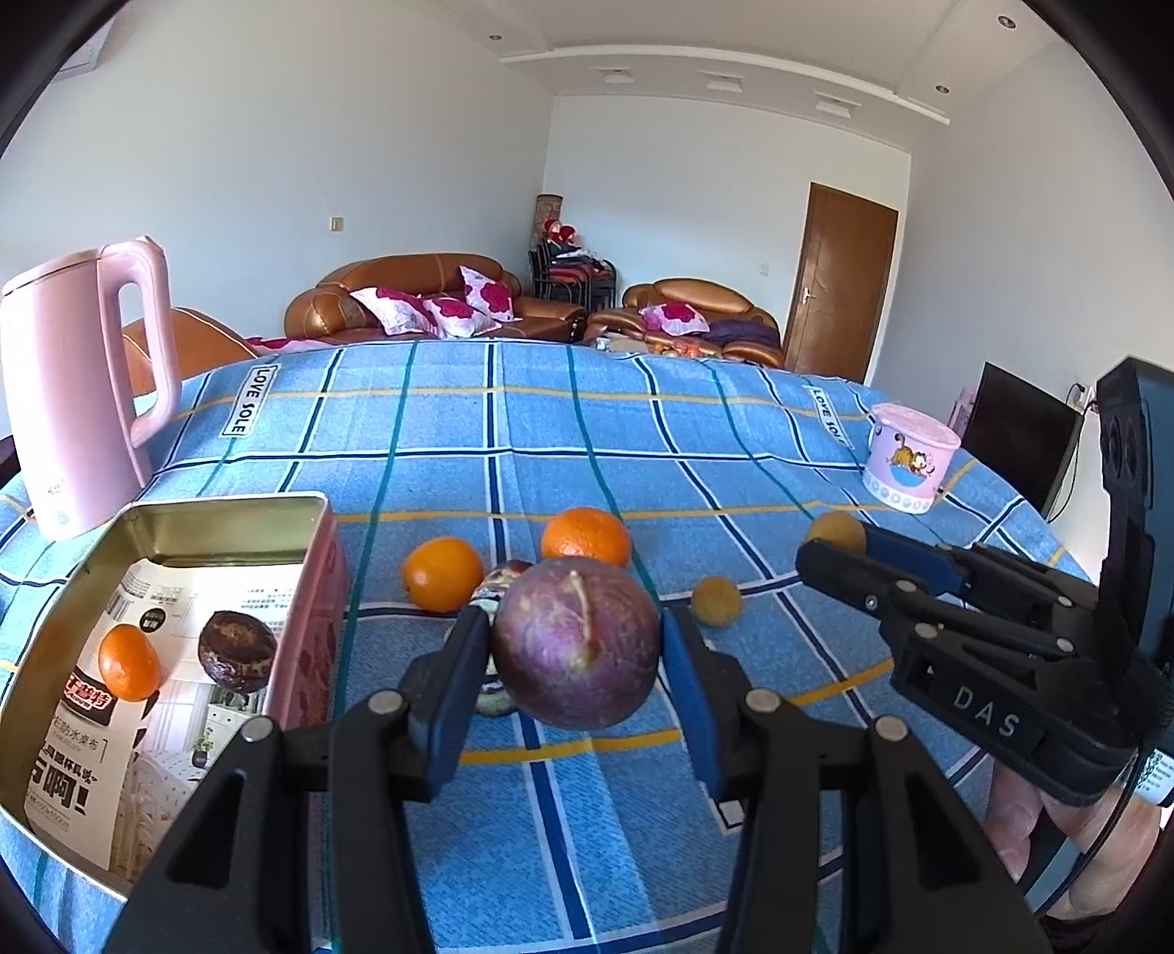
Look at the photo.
Q: Determine the physical width of the purple passion fruit. Reply in plain English.
A: To grasp the purple passion fruit, the gripper must open about 43 mm.
Q: If I drew a straight line from the tin at (220, 509) to the purple passion fruit at (577, 642), how long would it be? Reply in plain English.
A: Measured in 3D, the distance from the tin to the purple passion fruit is 211 mm.
